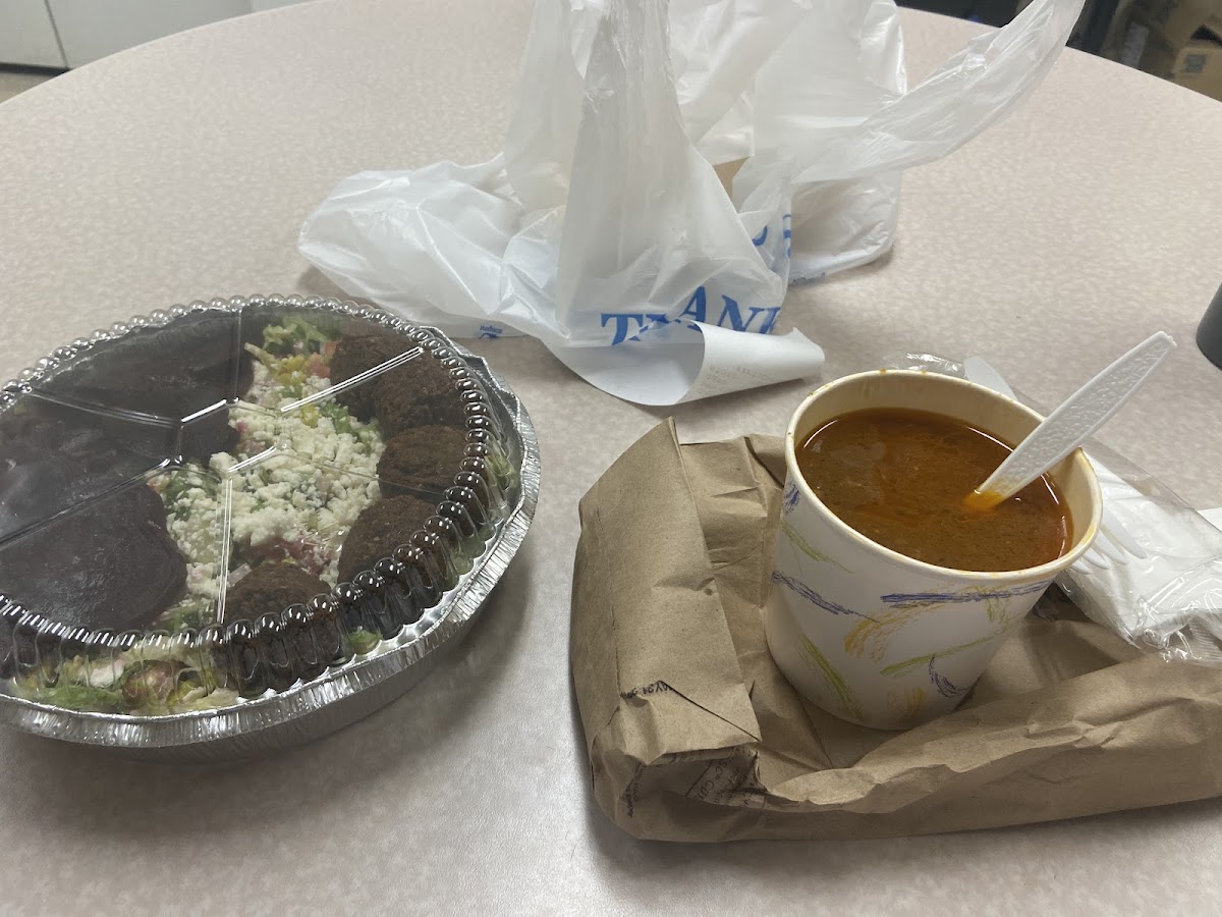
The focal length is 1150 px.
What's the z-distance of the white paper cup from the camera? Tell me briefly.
From where the picture was taken, the white paper cup is about 38.1 centimeters away.
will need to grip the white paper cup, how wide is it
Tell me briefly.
Edge to edge, the white paper cup spans 9.0 centimeters.
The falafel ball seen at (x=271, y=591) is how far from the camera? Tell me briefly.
The depth of the falafel ball seen at (x=271, y=591) is 41.8 centimeters.
